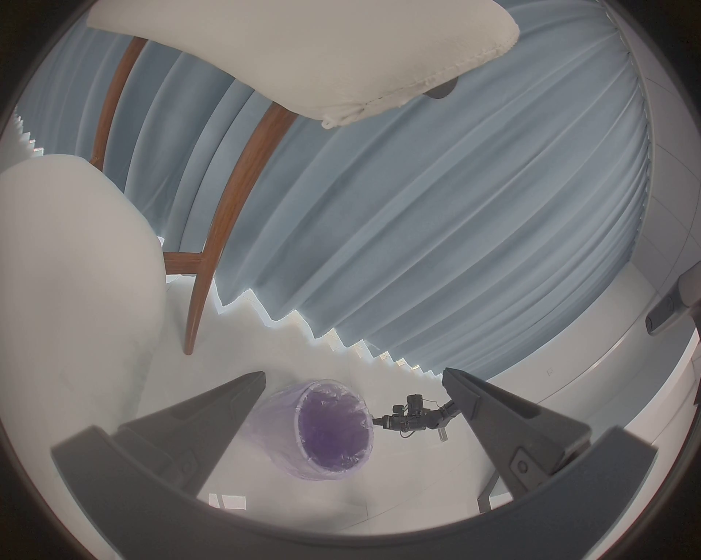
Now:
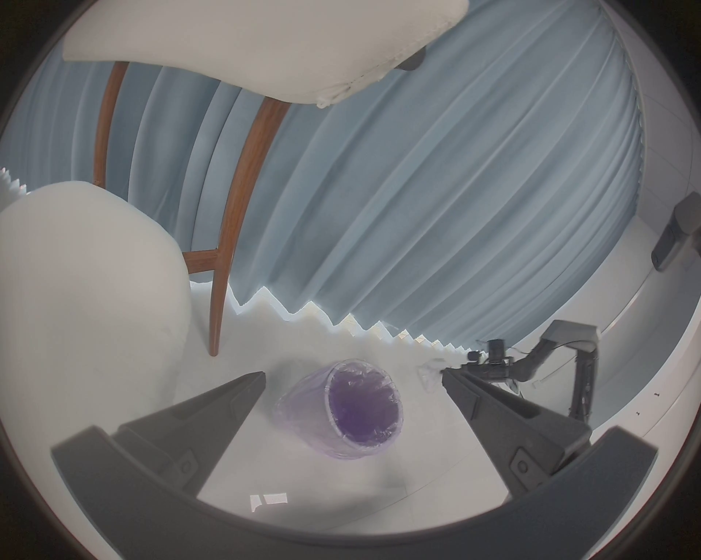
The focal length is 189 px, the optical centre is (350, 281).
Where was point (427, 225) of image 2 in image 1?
[423, 253]
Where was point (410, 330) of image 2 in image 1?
[392, 352]
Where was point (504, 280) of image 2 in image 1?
[492, 315]
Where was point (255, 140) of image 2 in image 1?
[254, 146]
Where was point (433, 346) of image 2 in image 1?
[413, 371]
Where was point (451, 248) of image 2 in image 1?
[444, 278]
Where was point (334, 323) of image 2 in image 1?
[316, 336]
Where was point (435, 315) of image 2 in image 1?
[419, 341]
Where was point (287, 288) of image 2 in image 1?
[273, 294]
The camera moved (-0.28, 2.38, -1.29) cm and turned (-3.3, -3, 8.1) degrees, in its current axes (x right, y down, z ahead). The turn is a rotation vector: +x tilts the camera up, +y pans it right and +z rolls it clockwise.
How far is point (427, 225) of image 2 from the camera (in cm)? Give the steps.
Same point in image 1: (423, 253)
Lens distortion: small
Without the rotation = (423, 253) rotated by (3.3, 3, -8.1) degrees = (430, 230)
Parallax in y = 230 − 225 = 5 px, too small to triangulate
Estimated depth ≈ 54.3 cm
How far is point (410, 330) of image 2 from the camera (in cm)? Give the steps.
Same point in image 1: (392, 352)
Lens distortion: small
Without the rotation = (392, 352) rotated by (3.3, 3, -8.1) degrees = (410, 334)
Parallax in y = 334 − 330 = 4 px, too small to triangulate
Estimated depth ≈ 112.8 cm
